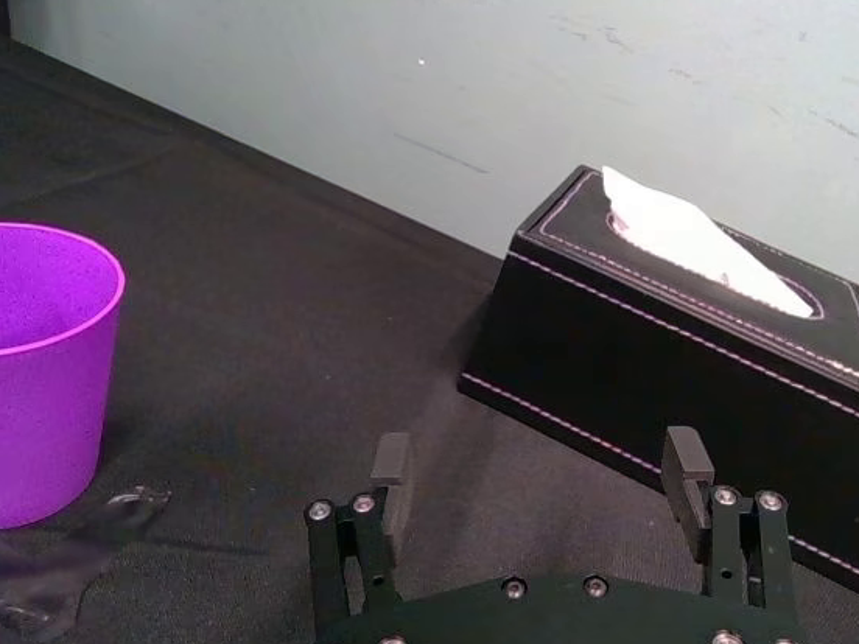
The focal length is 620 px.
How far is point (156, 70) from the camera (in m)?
0.797
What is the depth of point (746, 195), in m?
0.611
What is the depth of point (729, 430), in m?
0.269
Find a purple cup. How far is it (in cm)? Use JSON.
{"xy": [59, 283], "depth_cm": 20.3}
